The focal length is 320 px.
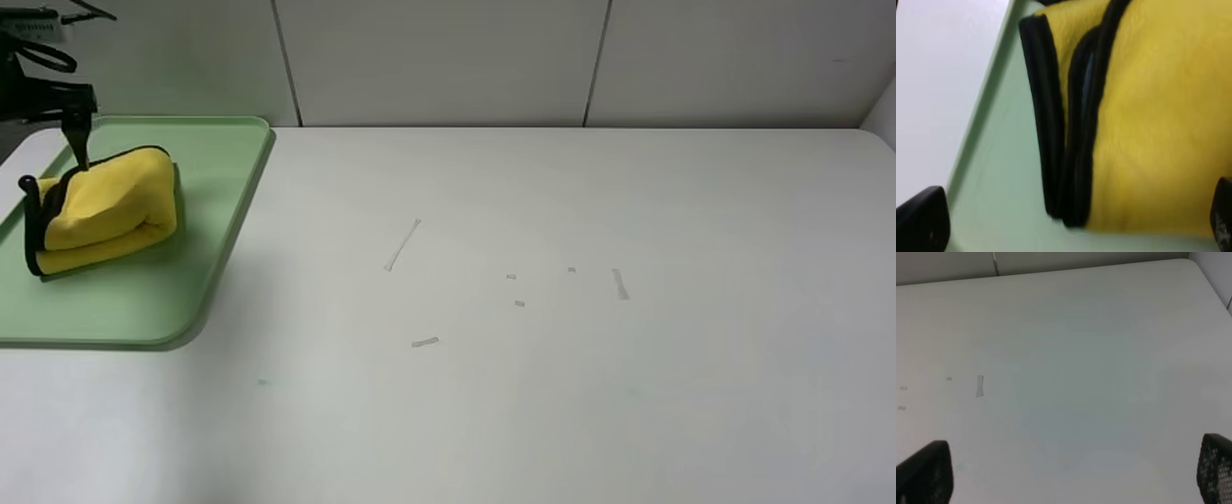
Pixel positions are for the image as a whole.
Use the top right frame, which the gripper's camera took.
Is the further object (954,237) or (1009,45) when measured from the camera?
(954,237)

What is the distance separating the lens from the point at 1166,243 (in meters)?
0.233

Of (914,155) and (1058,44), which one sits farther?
(914,155)

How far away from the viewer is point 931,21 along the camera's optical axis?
22.9cm

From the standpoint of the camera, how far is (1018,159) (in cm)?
23.9

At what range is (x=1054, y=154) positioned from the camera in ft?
0.695

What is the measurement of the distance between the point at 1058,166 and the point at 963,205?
0.312 feet

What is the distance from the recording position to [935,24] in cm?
22.9

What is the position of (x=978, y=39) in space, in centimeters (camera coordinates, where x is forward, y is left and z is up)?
(22.5, 6.0, 6.0)

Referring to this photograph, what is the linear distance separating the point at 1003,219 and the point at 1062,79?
124 mm

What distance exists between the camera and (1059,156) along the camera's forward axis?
21.2 cm

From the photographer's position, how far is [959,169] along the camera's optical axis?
0.820 ft

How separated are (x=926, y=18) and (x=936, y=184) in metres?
0.128

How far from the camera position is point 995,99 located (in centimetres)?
23.0

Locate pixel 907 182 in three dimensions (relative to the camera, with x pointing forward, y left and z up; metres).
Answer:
(0.265, 0.128, -0.047)

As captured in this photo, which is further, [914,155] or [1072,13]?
[914,155]

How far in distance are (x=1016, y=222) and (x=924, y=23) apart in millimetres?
163
